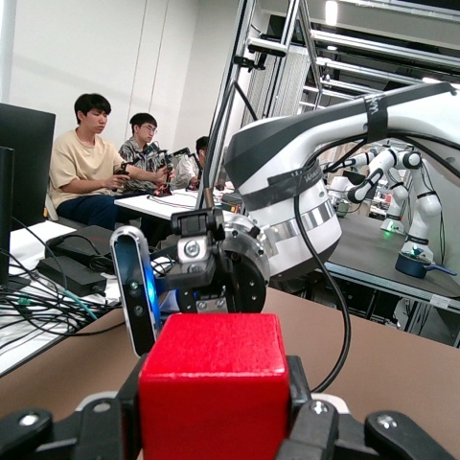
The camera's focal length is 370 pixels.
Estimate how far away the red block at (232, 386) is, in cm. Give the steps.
True size ≈ 4.6 cm
Edge pixels: (139, 386), (287, 386)
Size in the image = 287 - 139 = 148 px
Depth = focal length · true size / size in the image = 370 · 4.6 / 148 = 11.5 cm
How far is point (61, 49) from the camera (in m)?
2.78
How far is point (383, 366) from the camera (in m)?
0.95
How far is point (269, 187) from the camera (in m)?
0.39
